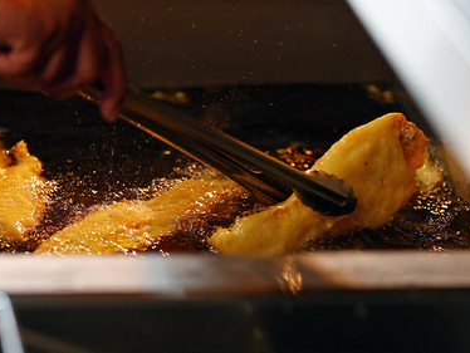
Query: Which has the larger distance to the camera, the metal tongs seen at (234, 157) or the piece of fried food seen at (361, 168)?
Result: It would be the piece of fried food.
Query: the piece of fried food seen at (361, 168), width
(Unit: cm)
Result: Probably around 7.4 cm.
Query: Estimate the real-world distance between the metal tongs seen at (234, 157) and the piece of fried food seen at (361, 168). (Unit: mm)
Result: Looks like 170 mm.
